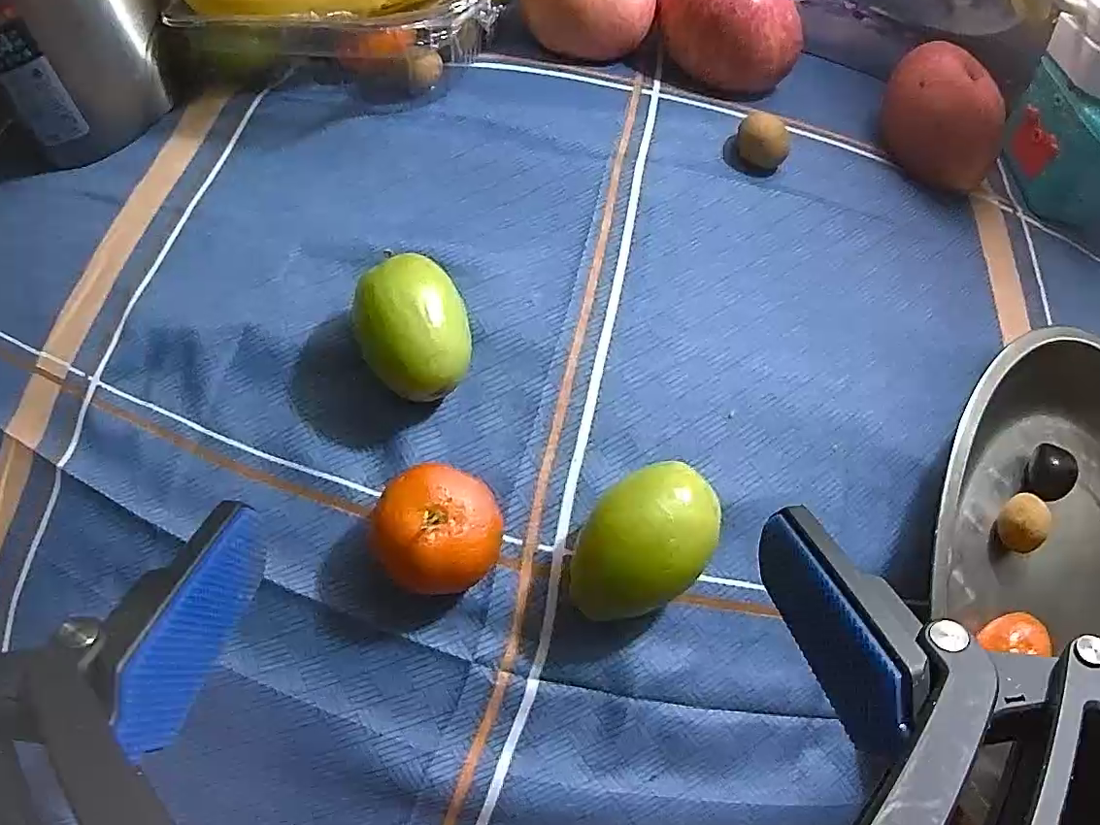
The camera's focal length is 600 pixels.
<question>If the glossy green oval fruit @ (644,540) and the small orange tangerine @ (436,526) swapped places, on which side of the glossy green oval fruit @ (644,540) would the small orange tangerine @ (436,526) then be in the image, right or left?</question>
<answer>Right.</answer>
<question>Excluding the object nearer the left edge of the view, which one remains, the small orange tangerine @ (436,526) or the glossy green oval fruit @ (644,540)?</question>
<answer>The glossy green oval fruit.</answer>
